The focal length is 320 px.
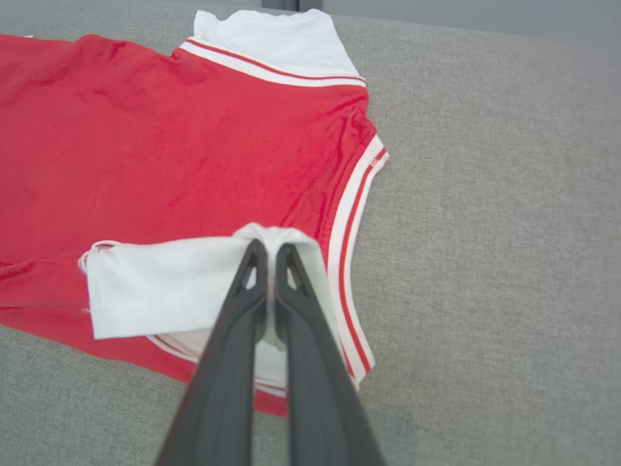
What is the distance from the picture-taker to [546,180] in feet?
0.779

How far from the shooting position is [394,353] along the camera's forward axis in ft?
0.631

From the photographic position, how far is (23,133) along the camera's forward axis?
23.0cm

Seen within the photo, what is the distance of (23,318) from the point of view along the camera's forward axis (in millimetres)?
184

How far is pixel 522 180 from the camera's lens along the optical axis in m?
0.236

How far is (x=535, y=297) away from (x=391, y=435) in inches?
4.82

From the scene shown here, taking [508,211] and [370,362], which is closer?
[370,362]

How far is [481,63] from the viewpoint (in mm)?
279

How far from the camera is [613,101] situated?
0.271 meters

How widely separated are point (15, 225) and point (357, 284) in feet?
0.809

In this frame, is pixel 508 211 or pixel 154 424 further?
pixel 508 211

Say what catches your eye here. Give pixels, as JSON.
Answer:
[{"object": "sleeve", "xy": [165, 285]}]

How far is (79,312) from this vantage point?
184mm

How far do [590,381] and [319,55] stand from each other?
0.967 feet

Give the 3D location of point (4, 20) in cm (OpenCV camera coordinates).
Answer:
(-34.1, -24.0, 29.9)

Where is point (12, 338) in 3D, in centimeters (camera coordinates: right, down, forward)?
(-19.6, 7.0, 18.2)

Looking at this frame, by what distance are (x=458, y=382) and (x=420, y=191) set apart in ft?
0.395

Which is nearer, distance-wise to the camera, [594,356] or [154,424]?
[154,424]
